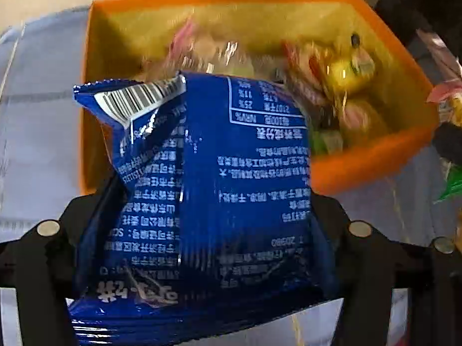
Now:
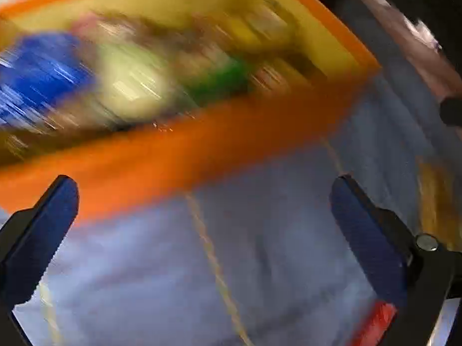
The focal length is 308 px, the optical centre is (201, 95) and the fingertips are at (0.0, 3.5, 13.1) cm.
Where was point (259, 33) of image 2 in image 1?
[348, 70]
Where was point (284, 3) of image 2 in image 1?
[370, 43]
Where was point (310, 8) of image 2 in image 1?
[394, 53]
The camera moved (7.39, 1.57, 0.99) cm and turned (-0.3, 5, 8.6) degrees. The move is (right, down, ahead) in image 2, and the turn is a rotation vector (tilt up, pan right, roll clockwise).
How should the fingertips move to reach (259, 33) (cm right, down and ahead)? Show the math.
In image 1: (348, 70)
Lens distortion: too large to triangulate
Depth ≈ 31.9 cm
Right of the camera ≈ 6.2 cm
Down from the camera ≈ -6.6 cm
From the fingertips = (right, down, depth) - fingertips = (6.2, -6.6, 31.9) - (0.0, 3.5, 13.1) = (6.2, -10.1, 18.8) cm
Between the fingers? no
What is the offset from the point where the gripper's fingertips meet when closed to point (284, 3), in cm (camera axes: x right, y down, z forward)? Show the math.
In image 1: (370, 43)
Lens distortion: too large to triangulate
Depth ≈ 33.5 cm
Right of the camera ≈ 9.5 cm
Down from the camera ≈ -10.7 cm
From the fingertips = (right, down, depth) - fingertips = (9.5, -10.7, 33.5) - (0.0, 3.5, 13.1) = (9.5, -14.2, 20.4) cm
Between the fingers? no
